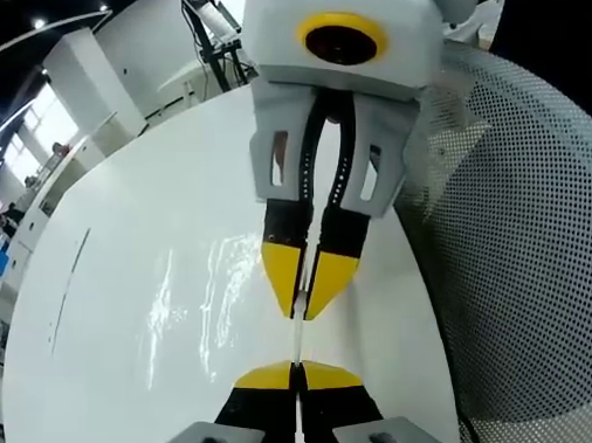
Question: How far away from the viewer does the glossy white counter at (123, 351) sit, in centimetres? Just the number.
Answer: 21.4

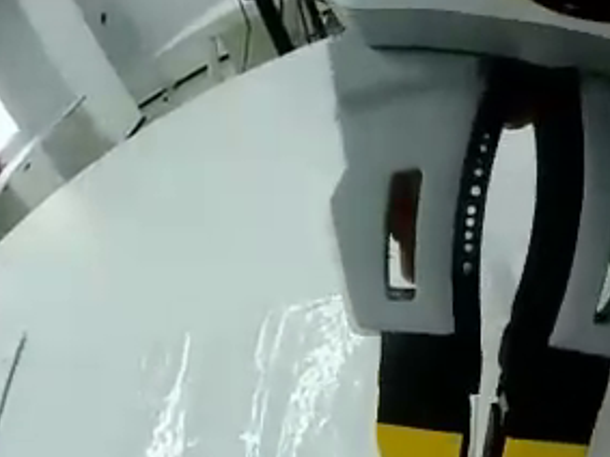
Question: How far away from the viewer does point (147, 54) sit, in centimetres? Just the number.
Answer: 426.4

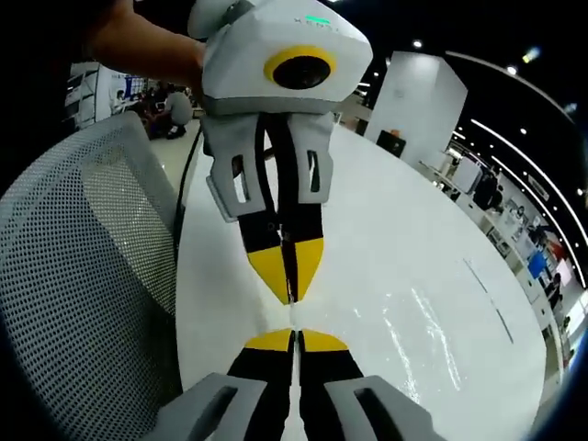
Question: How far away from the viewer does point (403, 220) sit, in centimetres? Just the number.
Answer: 38.4

